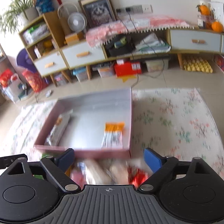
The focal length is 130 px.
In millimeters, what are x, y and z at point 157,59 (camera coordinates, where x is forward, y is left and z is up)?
(933, -364, 426)

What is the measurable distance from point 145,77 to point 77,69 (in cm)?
64.4

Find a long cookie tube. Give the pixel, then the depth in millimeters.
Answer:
(60, 129), 338 millimeters

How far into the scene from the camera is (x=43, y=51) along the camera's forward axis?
1.086 metres

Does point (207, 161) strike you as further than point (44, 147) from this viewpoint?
No

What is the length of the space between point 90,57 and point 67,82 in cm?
45.7

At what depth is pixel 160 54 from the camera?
89.5 centimetres

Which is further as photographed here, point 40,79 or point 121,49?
point 40,79

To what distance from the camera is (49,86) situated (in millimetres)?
1412

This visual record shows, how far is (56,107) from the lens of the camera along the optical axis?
0.396m

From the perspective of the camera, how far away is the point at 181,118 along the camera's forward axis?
28.9 cm

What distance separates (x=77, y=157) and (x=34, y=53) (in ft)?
4.229

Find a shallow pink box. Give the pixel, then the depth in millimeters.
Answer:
(81,152), 253 millimeters

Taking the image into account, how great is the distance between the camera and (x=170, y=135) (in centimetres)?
26.8

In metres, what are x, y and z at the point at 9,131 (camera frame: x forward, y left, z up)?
(0.452, 0.470, -0.083)

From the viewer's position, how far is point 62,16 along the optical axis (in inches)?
35.31

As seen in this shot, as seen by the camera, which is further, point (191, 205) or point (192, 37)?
point (192, 37)

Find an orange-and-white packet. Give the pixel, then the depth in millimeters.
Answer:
(113, 136), 286 millimeters

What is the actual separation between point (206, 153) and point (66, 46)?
115.1 cm

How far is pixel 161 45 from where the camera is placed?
824 millimetres
